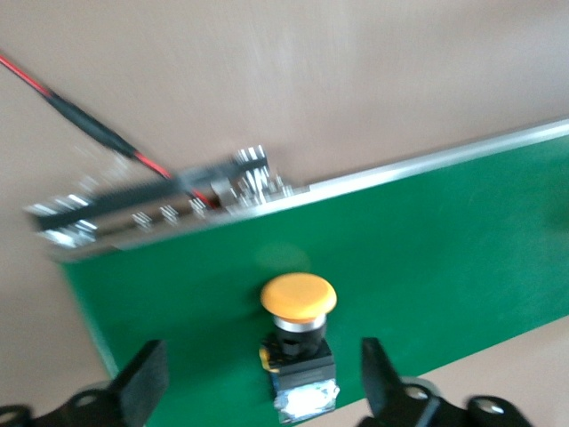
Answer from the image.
In the image from the wrist camera, what shift lines the gripper up on the yellow-orange-capped button at 297,297? 0.6in to the right; 0.7in up.
How far must I push the gripper forward so the fingertips line up with the yellow-orange-capped button at 297,297? 1.0in.
